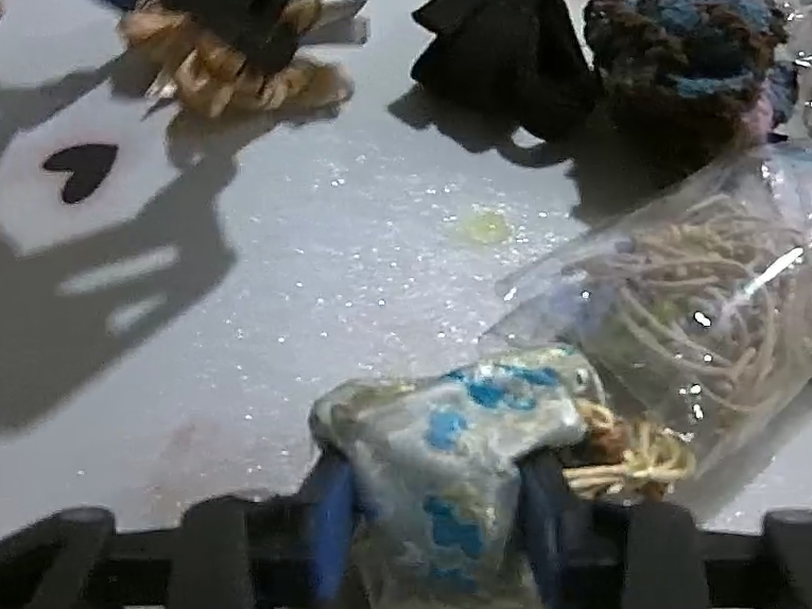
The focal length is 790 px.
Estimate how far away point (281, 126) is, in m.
0.283
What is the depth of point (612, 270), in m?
0.220
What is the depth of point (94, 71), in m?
0.295
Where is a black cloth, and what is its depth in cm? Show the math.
Position in the image: (506, 53)
Endpoints: (426, 87), (574, 32)
Size in the image = sqrt((574 - 426)**2 + (87 - 32)**2) = 158 px
Physical size ~ 6.0 cm
Distance from the camera = focal length * physical size / size in the image = 790 * 6.0 / 158 = 30.0 cm
